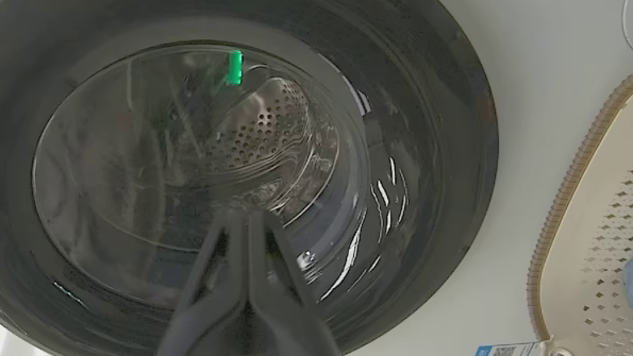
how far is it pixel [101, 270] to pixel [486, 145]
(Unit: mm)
364 millimeters

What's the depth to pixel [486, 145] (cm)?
42.1 centimeters

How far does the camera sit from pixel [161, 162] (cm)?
47.3 centimeters

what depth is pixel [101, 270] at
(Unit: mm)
489 millimeters

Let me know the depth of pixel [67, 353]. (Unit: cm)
49.0 centimeters

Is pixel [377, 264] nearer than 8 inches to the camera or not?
No

